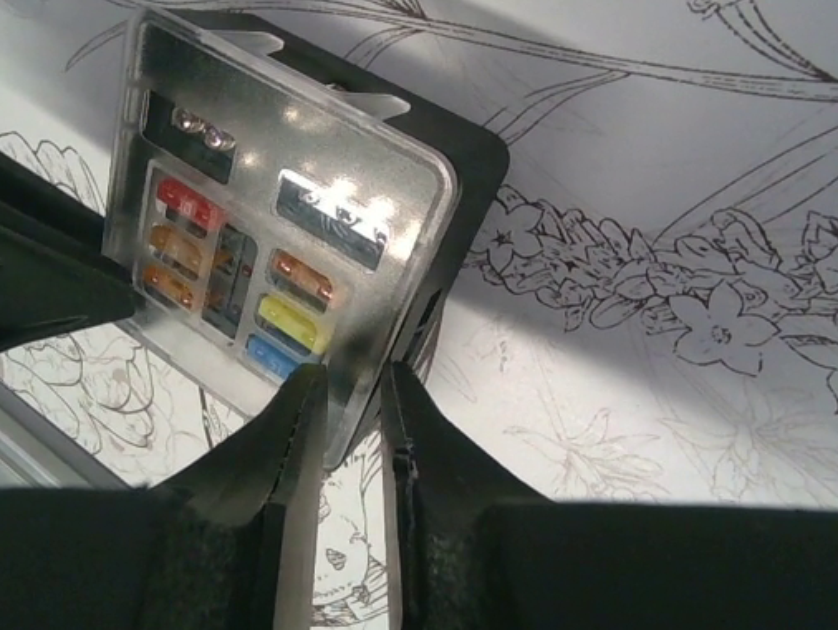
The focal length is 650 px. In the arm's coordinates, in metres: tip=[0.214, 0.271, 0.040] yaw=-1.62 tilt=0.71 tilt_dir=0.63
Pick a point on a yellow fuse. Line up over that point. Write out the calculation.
Yellow fuse: at (275, 310)
Where the gripper would land: (334, 377)
Gap right in the image: about -0.016 m
Gap up in the image: about 0.013 m
Image right, in the arm's axes = (cos(yaw), sin(yaw)) = (cos(-1.62), sin(-1.62)) = (-0.049, -0.999)
Image up, in the arm's axes = (-sin(yaw), cos(yaw)) = (0.999, -0.049)
Move = gap right * image right + gap up * image up = -0.016 * (-0.049, -0.999) + 0.013 * (0.999, -0.049) = (0.014, 0.015) m
Goal = tip + move = (0.214, 0.271) + (0.014, 0.015) = (0.228, 0.286) m
Length of the move = sqrt(0.014^2 + 0.015^2) = 0.021 m
Lined up already (within 0.02 m)? 0.021 >= 0.02, so no
